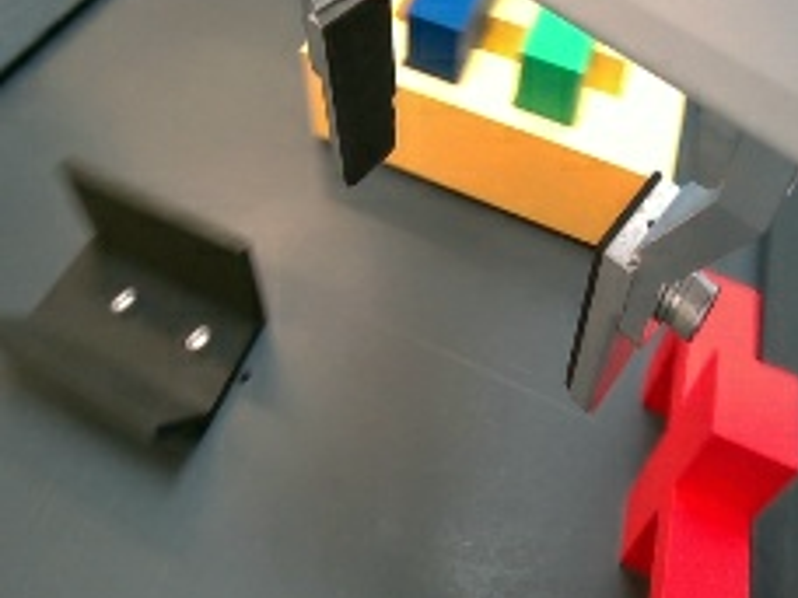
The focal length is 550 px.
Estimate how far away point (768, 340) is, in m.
0.315
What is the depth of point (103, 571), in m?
0.255
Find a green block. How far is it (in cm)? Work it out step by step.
Position in the image: (554, 50)
Endpoints: (524, 58), (581, 75)
Apparent size = √((581 - 524)² + (75 - 58)²) = 59 px
Physical size ≈ 3.3 cm
Distance from the camera = focal length × physical size / apparent size = 550 × 3.3 / 59 = 30.8 cm
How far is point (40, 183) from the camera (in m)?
0.358
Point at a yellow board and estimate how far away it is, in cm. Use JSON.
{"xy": [470, 138], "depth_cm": 33.8}
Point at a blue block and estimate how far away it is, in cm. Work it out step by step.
Position in the image: (442, 19)
Endpoints: (415, 3), (478, 26)
Apparent size = √((478 - 415)² + (26 - 3)²) = 67 px
Physical size ≈ 3.9 cm
Distance from the camera = focal length × physical size / apparent size = 550 × 3.9 / 67 = 32.0 cm
